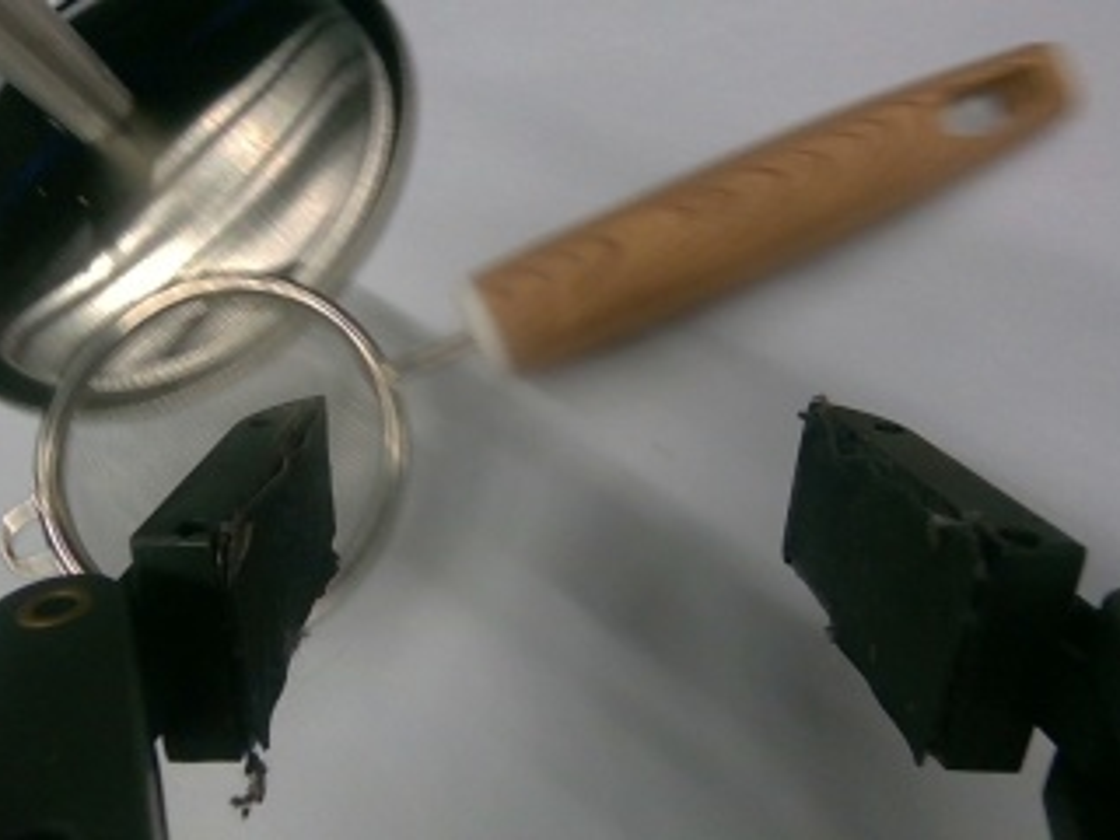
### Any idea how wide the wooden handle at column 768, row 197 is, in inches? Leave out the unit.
0.9

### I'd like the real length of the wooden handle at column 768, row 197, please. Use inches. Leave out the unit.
4.9

